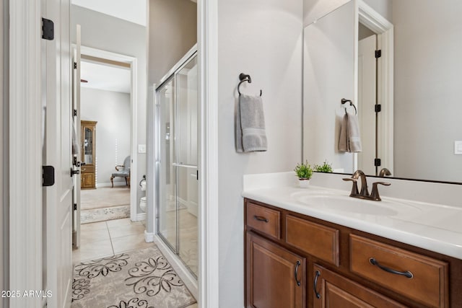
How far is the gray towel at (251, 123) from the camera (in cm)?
137.0
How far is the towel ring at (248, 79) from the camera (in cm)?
142.7
